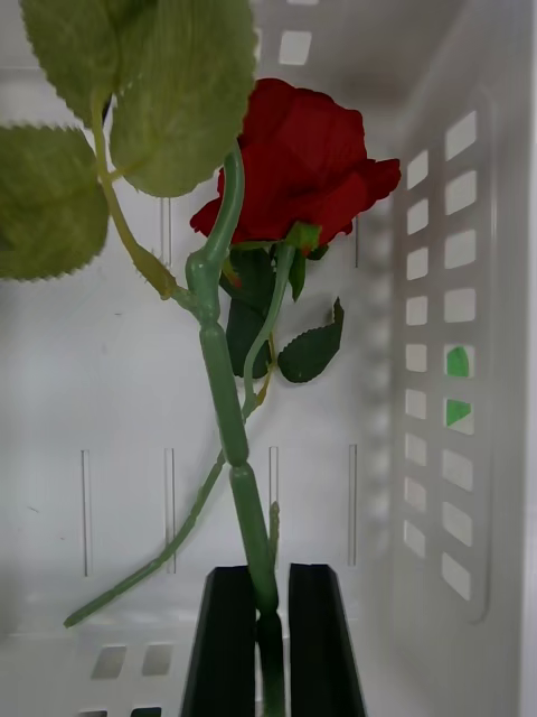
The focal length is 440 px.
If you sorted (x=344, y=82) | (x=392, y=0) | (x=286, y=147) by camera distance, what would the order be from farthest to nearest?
(x=344, y=82) → (x=392, y=0) → (x=286, y=147)

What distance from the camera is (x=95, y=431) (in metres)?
0.245

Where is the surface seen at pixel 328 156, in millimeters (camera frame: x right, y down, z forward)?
(25, -78, 169)

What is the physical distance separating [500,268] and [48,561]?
0.894 ft

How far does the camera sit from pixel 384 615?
10.13 inches

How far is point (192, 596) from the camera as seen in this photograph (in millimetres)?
253

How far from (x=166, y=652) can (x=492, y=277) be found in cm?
25.3

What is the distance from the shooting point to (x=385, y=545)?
26.0 cm

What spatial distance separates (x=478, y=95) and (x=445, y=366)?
0.118 m

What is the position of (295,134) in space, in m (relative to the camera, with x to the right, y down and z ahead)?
(0.012, -0.085, 0.166)

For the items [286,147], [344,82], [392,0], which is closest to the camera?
[286,147]

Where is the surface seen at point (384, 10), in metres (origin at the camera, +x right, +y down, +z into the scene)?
(0.056, -0.160, 0.199)

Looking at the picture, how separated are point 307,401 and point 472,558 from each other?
0.363 feet

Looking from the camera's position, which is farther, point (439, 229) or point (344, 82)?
point (344, 82)

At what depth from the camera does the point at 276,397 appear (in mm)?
252

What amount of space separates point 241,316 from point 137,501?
0.120 m

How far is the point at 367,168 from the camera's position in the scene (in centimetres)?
17.2

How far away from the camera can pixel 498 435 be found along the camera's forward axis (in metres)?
0.174

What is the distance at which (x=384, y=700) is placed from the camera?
214 mm

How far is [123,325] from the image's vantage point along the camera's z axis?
9.62 inches

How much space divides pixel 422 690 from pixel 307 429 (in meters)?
0.140

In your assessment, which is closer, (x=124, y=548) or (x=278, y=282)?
(x=278, y=282)

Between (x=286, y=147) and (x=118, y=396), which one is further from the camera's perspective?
(x=118, y=396)
